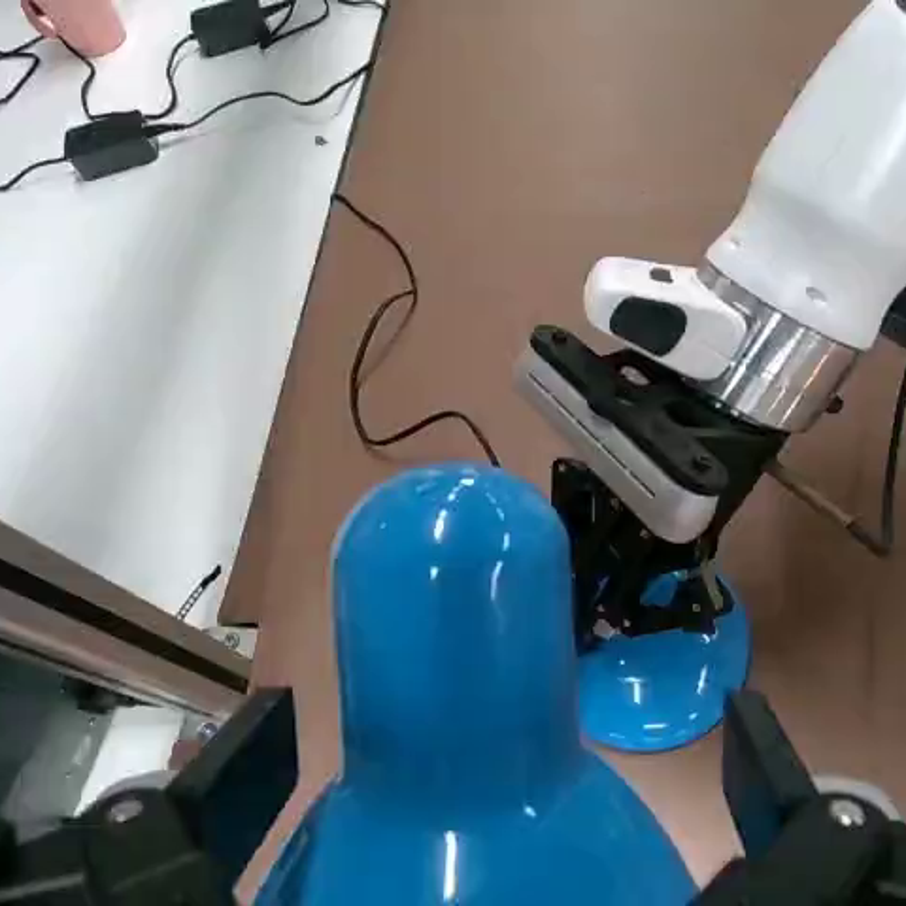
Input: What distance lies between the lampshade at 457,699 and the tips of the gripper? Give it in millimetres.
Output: about 21 mm
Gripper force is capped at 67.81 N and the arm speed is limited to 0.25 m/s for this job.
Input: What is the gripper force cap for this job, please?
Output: 67.81 N
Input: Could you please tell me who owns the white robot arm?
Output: I'm afraid I can't tell who owns it from the photo.
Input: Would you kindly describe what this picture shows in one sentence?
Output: A glossy blue, dome-topped object sits between two dark gripper fingers, while a white robot arm reaches toward a rounded blue piece on a brown surface beside a white table with black cables and adapters.
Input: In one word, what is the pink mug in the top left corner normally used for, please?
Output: Drinking
